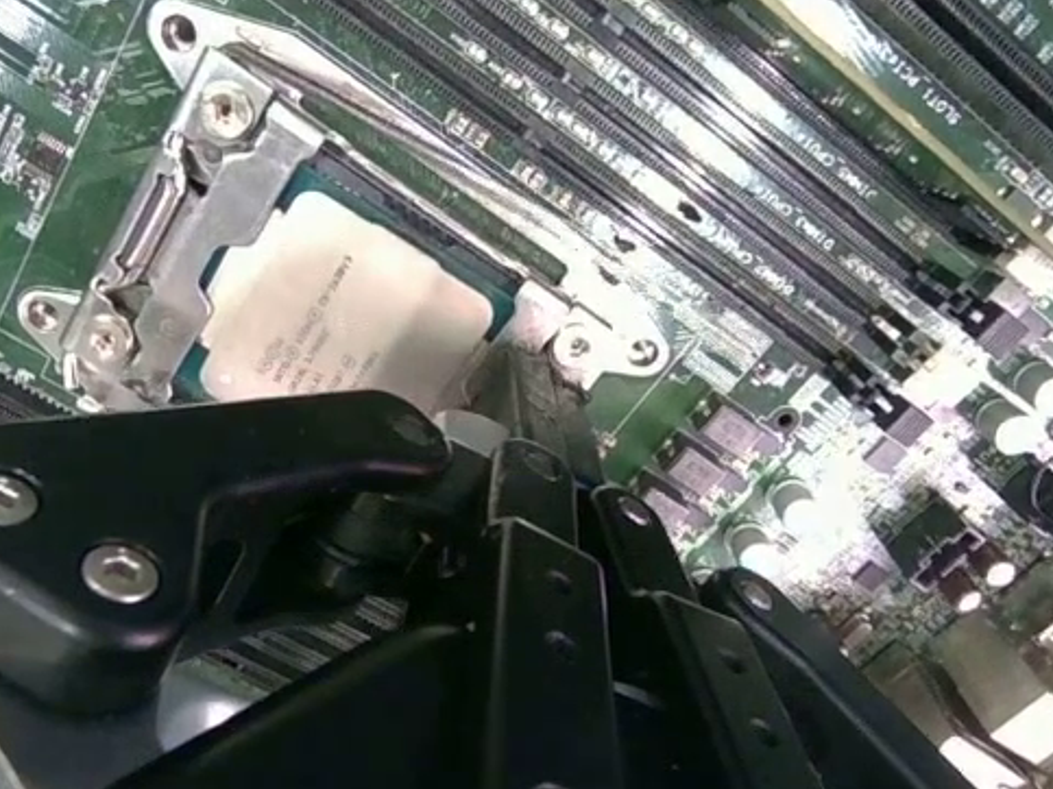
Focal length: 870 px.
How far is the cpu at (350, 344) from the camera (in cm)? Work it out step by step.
True span ≈ 4.4 cm
Edges: (222, 264), (439, 400)
Apparent span = sqrt((439 - 222)^2 + (400 - 264)^2) = 256 px
Depth = focal length * true span / apparent span = 870 * 4.4 / 256 = 15.0 cm
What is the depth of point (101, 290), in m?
0.151
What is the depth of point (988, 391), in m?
0.165
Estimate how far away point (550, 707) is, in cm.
7.4
